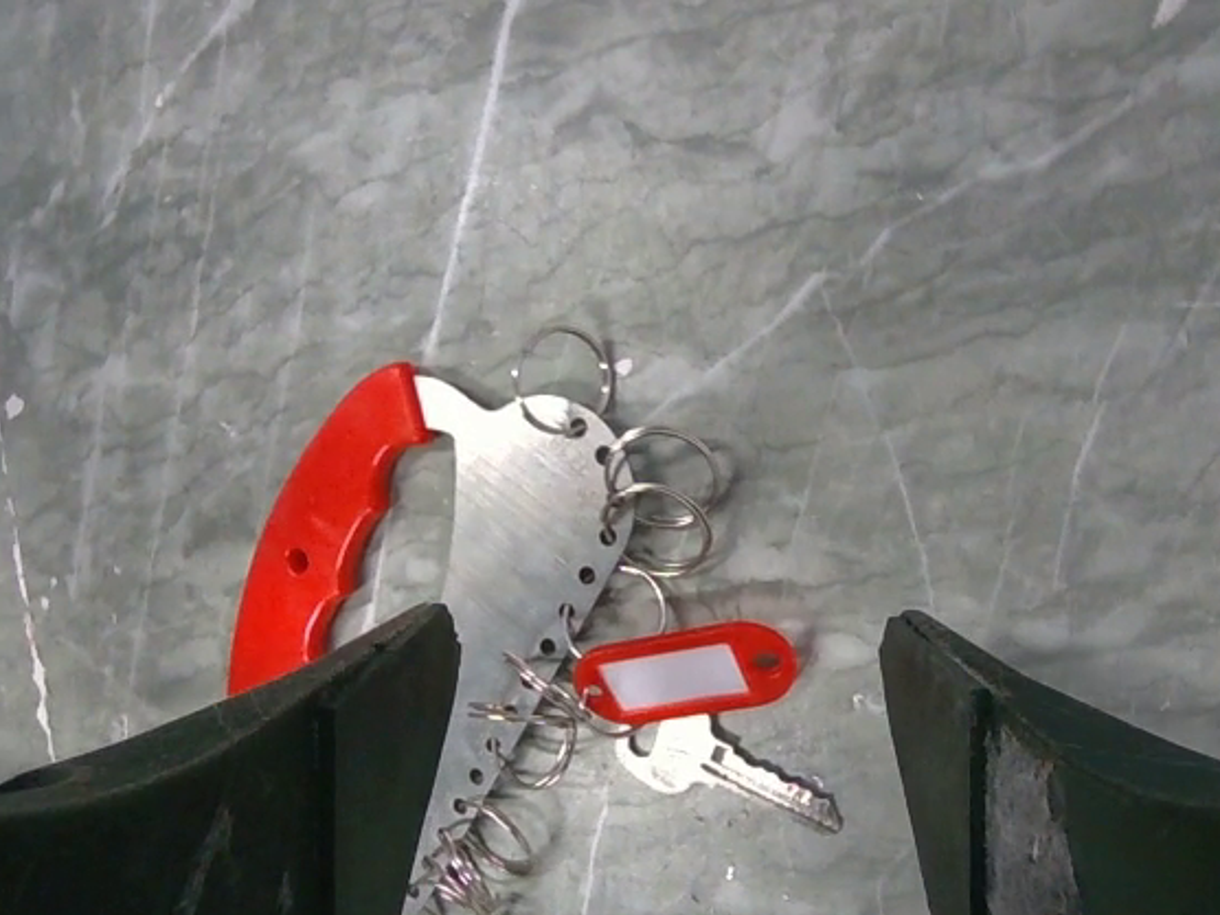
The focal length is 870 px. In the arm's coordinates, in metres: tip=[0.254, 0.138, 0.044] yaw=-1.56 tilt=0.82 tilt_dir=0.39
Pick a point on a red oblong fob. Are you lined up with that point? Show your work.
Red oblong fob: pixel (718, 668)
Spot straight below the gripper: (752, 578)
Offset right in the picture: about -0.004 m
Offset up in the picture: about -0.017 m
Picture right, in the arm's axes = (cos(yaw), sin(yaw)) = (cos(-1.56), sin(-1.56)) = (0.011, -1.000)
Picture up, in the arm's axes = (-sin(yaw), cos(yaw)) = (1.000, 0.011)
Move = offset right * picture right + offset up * picture up = -0.004 * (0.011, -1.000) + (-0.017) * (1.000, 0.011) = (-0.017, 0.004) m
New position = tip + move = (0.254, 0.138) + (-0.017, 0.004) = (0.237, 0.142) m
Distance to move = sqrt((-0.017)^2 + 0.004^2) = 0.017 m
Lined up (within 0.02 m)? 0.017 < 0.02, so yes
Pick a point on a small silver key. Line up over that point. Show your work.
Small silver key: pixel (690, 755)
Spot straight below the gripper: (752, 578)
Offset right in the picture: about -0.013 m
Offset up in the picture: about -0.041 m
Picture right, in the arm's axes = (cos(yaw), sin(yaw)) = (cos(-1.56), sin(-1.56)) = (0.011, -1.000)
Picture up, in the arm's axes = (-sin(yaw), cos(yaw)) = (1.000, 0.011)
Move = offset right * picture right + offset up * picture up = -0.013 * (0.011, -1.000) + (-0.041) * (1.000, 0.011) = (-0.041, 0.013) m
New position = tip + move = (0.254, 0.138) + (-0.041, 0.013) = (0.213, 0.151) m
Distance to move = sqrt((-0.041)^2 + 0.013^2) = 0.043 m
Lined up to begin with (within 0.02 m)? 0.043 >= 0.02, so no
